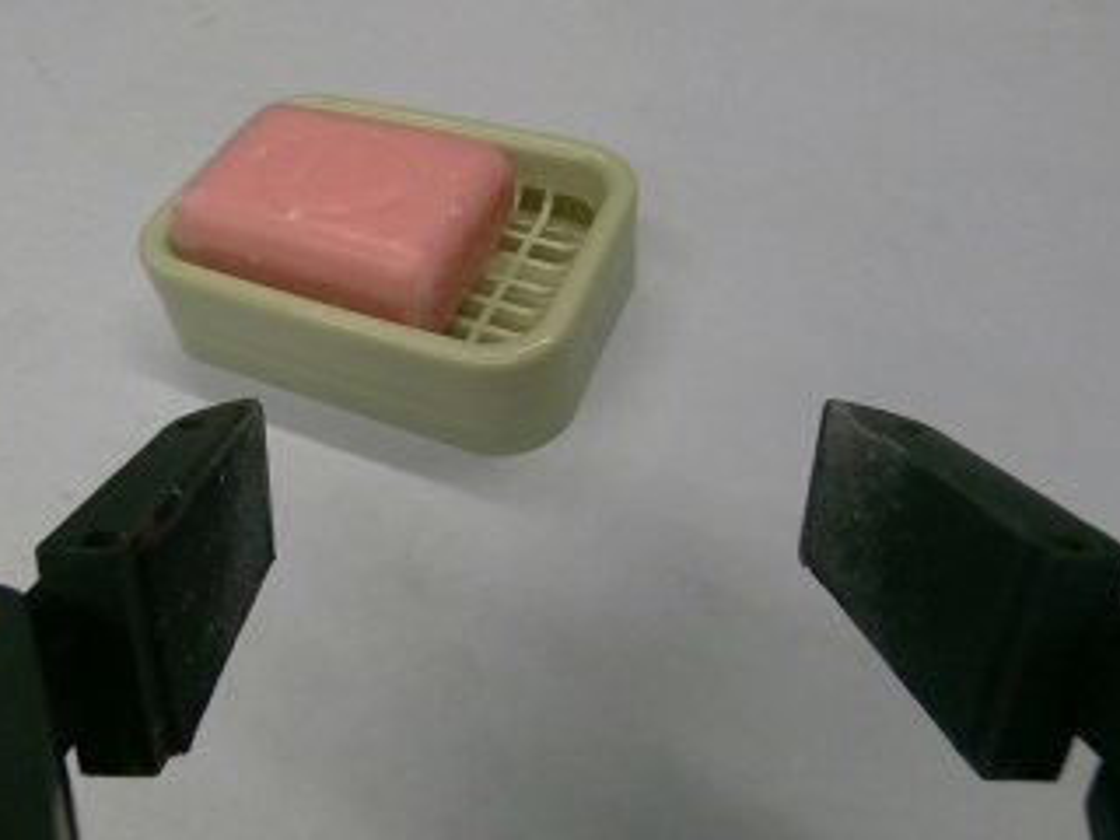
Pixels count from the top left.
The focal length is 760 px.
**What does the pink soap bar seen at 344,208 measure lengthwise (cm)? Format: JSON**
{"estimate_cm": 7.8}

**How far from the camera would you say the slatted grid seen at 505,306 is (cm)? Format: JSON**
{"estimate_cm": 19.7}

